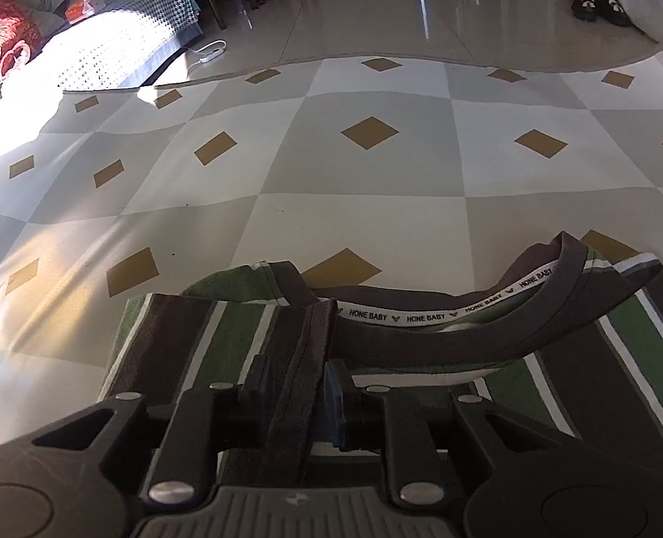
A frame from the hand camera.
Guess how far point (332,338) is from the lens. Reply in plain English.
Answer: 8.3 inches from the camera.
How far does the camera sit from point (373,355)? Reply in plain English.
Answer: It's 7.8 inches away.
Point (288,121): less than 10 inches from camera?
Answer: no
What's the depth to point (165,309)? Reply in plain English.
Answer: The depth is 9.3 inches.
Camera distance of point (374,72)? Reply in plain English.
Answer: I'd say 19.7 inches.
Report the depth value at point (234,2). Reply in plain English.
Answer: 79.2 inches, roughly.
